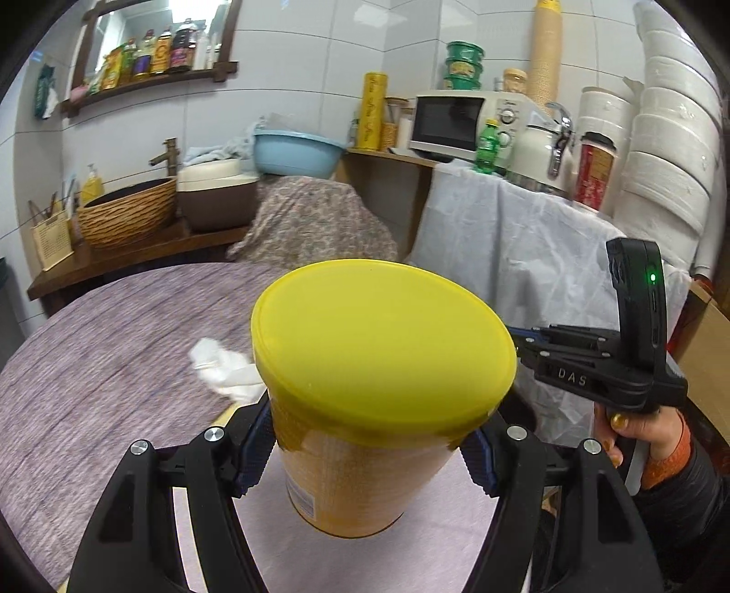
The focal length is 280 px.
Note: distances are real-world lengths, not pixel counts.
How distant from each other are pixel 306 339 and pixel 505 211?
0.655 m

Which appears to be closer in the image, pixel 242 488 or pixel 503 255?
pixel 242 488

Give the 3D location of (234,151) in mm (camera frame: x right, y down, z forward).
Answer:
(-373, -437, 642)

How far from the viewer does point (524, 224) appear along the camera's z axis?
543 millimetres

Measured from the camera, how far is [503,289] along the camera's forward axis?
1.970 feet

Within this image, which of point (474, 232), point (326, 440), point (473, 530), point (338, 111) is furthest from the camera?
point (338, 111)

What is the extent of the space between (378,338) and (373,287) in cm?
2.3

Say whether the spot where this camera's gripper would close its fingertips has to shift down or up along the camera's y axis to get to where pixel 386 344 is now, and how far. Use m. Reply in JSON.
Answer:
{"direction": "up", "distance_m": 0.025}

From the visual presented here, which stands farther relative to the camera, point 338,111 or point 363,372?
point 338,111

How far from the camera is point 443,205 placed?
0.719 meters

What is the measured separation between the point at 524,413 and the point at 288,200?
0.798m

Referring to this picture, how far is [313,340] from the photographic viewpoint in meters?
0.069

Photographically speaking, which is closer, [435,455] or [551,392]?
[435,455]

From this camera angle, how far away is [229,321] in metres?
0.358

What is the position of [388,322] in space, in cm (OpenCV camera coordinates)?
(0.6, 0.5, 7.9)

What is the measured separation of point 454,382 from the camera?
2.57 inches

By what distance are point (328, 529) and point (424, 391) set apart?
0.121 m

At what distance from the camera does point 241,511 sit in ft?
0.532

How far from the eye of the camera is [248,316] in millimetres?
374

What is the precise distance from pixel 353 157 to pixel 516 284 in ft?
3.284

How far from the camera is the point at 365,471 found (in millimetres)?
67

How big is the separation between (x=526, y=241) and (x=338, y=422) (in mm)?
628

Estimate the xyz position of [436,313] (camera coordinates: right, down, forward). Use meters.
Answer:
(0.022, 0.002, 0.085)

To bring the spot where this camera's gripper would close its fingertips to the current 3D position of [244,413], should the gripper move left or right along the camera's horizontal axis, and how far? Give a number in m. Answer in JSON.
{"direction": "left", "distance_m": 0.044}

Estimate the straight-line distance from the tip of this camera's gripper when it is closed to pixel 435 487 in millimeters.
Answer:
156

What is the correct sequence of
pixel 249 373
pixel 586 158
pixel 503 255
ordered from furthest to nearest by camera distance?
pixel 503 255 > pixel 586 158 > pixel 249 373

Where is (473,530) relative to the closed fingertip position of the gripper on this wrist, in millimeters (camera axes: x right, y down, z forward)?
(90, 154, 34)
